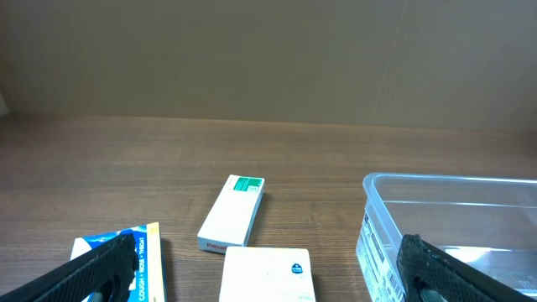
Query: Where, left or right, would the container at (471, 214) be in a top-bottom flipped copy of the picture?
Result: right
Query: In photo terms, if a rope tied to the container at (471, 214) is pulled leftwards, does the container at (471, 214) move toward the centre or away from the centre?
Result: toward the centre
